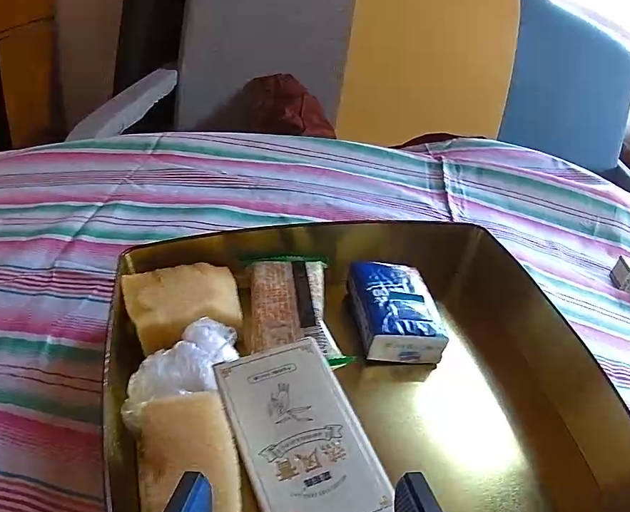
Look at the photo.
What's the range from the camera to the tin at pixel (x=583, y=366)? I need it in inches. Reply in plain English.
The z-distance from the camera to the tin at pixel (x=583, y=366) is 9.3 in.
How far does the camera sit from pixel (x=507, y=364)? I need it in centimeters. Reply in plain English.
Looking through the camera, pixel (x=507, y=364) is about 29.0 cm away.
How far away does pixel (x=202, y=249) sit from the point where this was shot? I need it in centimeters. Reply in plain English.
The distance from the camera to pixel (x=202, y=249) is 29.1 cm.
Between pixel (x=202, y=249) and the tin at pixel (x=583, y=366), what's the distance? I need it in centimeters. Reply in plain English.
Taking depth into account, pixel (x=202, y=249) and the tin at pixel (x=583, y=366) are 26.3 cm apart.
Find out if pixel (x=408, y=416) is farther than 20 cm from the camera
Yes
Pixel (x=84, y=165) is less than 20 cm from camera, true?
No
